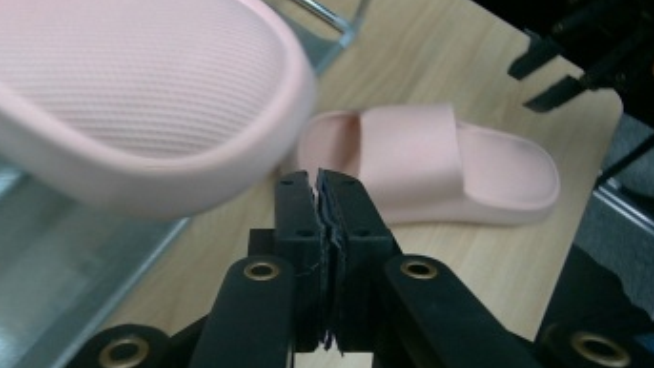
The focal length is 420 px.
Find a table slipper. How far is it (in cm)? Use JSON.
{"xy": [445, 170], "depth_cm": 30.5}
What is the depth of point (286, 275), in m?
0.078
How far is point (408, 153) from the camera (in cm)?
31.0
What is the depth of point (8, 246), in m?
0.302
